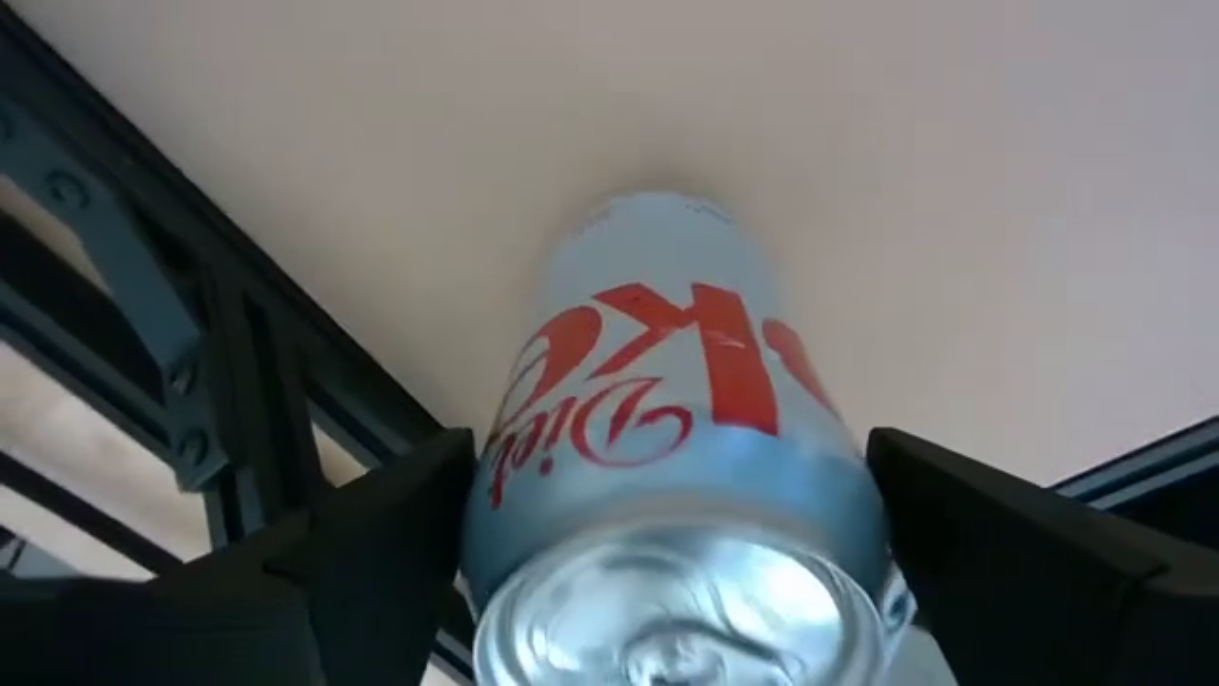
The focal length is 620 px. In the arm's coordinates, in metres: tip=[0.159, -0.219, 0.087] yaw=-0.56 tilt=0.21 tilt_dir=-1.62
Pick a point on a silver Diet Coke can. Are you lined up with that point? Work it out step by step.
Silver Diet Coke can: pixel (665, 458)
Going straight down, the gripper lands at: (671, 456)
Offset right in the image ~ -0.006 m
Offset up in the image ~ 0.022 m
Image right, in the arm's axes = (cos(yaw), sin(yaw)) = (cos(-0.56), sin(-0.56)) = (0.847, -0.531)
Image up, in the arm's axes = (-sin(yaw), cos(yaw)) = (0.531, 0.847)
Move = offset right * image right + offset up * image up = -0.006 * (0.847, -0.531) + 0.022 * (0.531, 0.847) = (0.007, 0.022) m
Goal = tip + move = (0.159, -0.219) + (0.007, 0.022) = (0.166, -0.197) m
Distance to move = sqrt(0.007**2 + 0.022**2) = 0.023 m
Lined up (within 0.02 m)? 0.023 >= 0.02, so no
